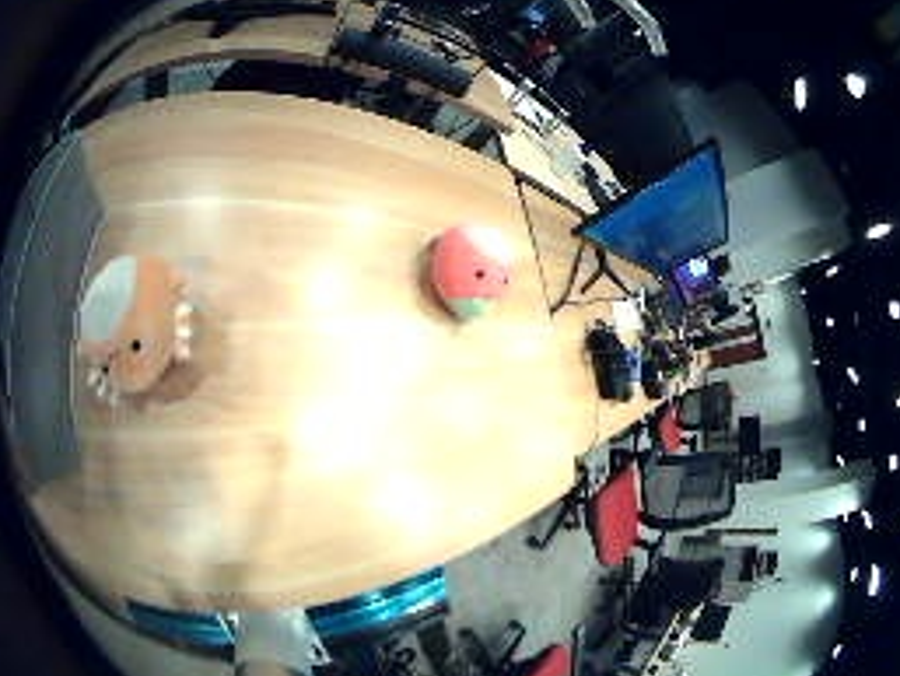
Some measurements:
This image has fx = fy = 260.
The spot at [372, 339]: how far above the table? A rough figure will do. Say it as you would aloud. zero centimetres
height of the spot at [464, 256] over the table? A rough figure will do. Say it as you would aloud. eight centimetres
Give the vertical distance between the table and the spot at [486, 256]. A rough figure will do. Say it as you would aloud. nine centimetres
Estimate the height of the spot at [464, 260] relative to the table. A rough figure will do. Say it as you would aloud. eight centimetres
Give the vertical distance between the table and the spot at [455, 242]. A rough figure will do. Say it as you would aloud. eight centimetres
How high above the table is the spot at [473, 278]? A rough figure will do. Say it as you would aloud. eight centimetres
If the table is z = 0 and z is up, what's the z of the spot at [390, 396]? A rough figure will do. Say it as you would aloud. zero centimetres
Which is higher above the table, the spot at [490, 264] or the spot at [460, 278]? the spot at [490, 264]
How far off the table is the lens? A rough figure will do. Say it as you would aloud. thirty-one centimetres
